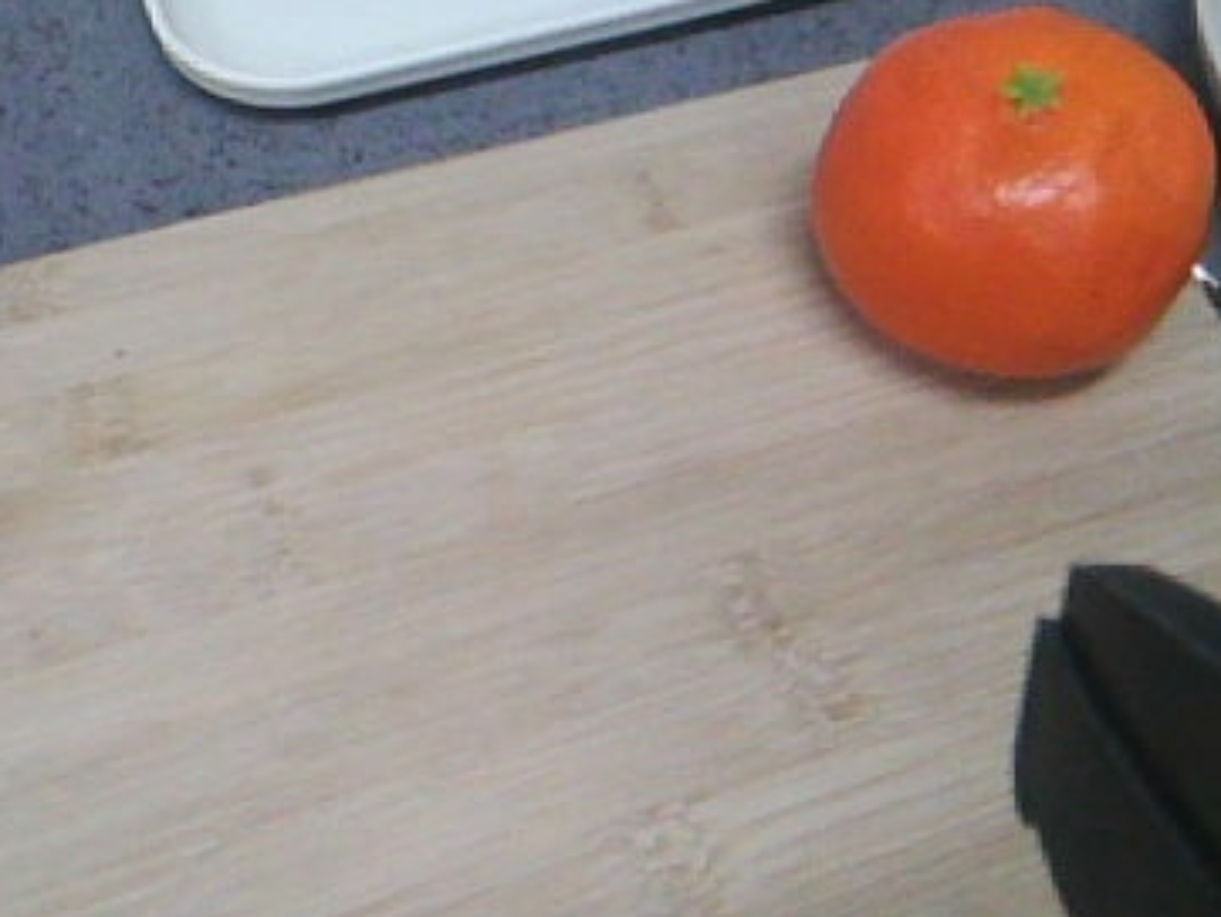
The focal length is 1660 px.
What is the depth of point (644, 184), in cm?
35.9
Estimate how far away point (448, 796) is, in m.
0.27
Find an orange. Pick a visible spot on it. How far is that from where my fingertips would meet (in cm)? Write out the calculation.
Where the fingertips would meet: at (415, 774), depth ≈ 11.6 cm
Orange: at (1016, 164), depth ≈ 29.5 cm
Forward = object depth − fingertip depth = 29.5 − 11.6 = 17.9 cm
Right of the fingertips ≈ 10.5 cm
Down from the fingertips ≈ -5.7 cm
Straight-line distance = √(forward² + right² + down²) = √(17.9² + 10.5² + (-5.7)²) = 21.5 cm
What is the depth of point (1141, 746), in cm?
10.3
